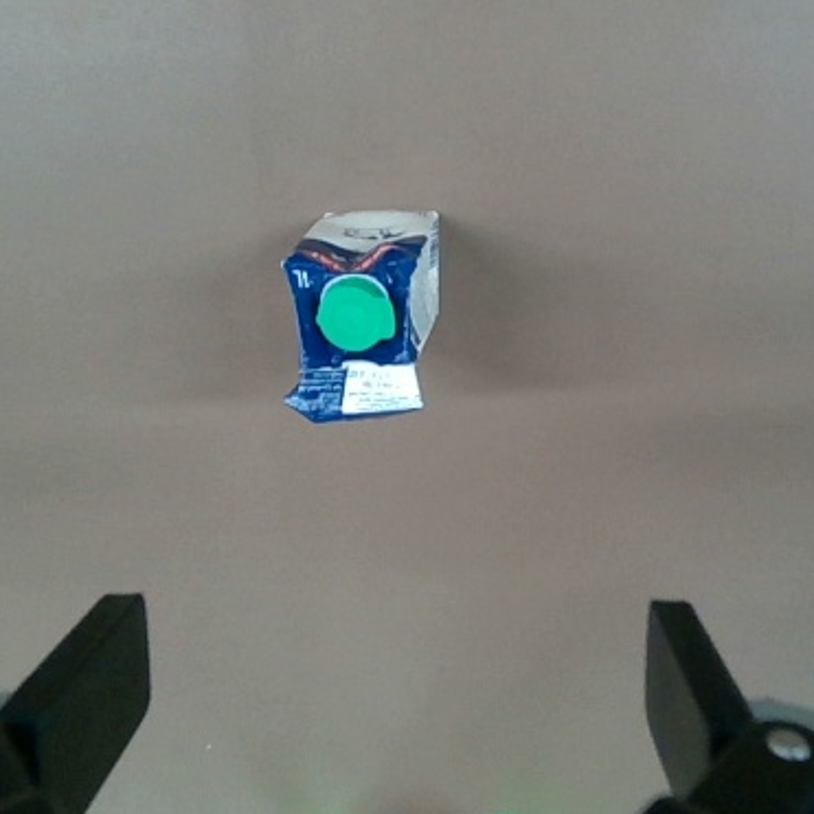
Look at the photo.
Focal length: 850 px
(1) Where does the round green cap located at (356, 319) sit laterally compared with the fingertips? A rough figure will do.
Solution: left by 3 cm
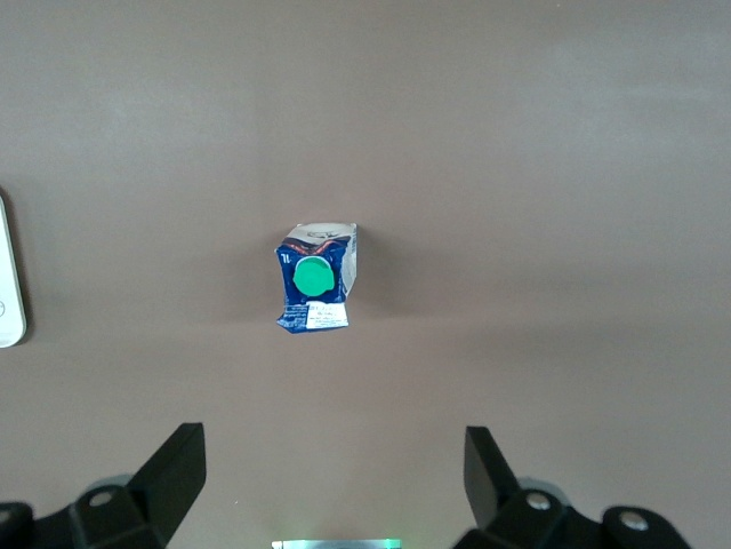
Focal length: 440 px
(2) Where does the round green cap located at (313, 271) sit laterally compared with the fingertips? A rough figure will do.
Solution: left by 3 cm
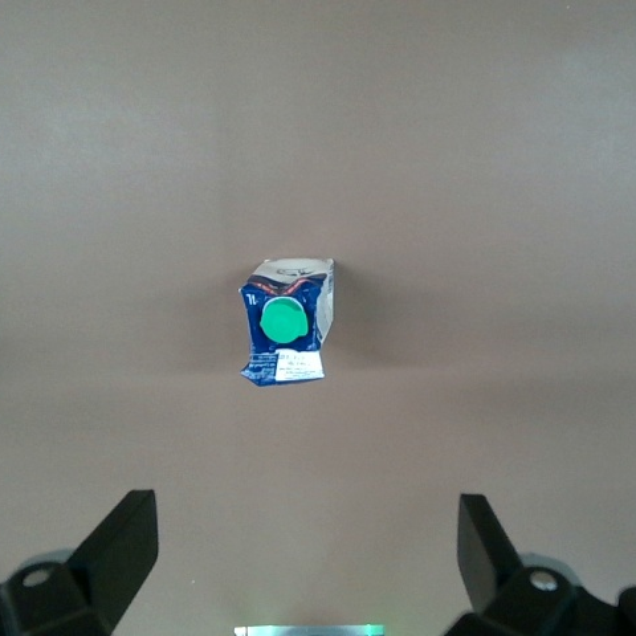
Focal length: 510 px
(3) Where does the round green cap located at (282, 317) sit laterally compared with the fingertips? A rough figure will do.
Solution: left by 3 cm
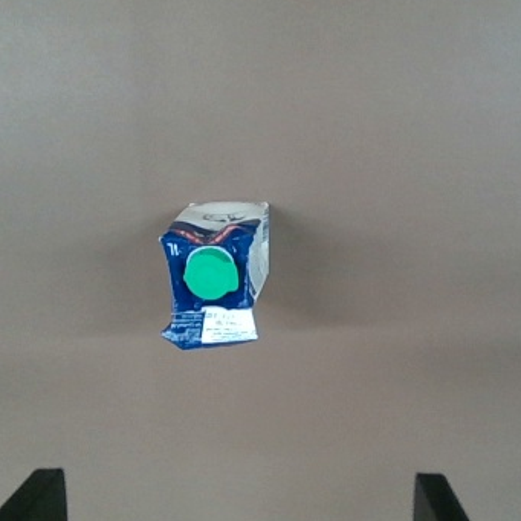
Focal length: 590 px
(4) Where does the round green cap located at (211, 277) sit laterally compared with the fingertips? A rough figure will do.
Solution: left by 3 cm
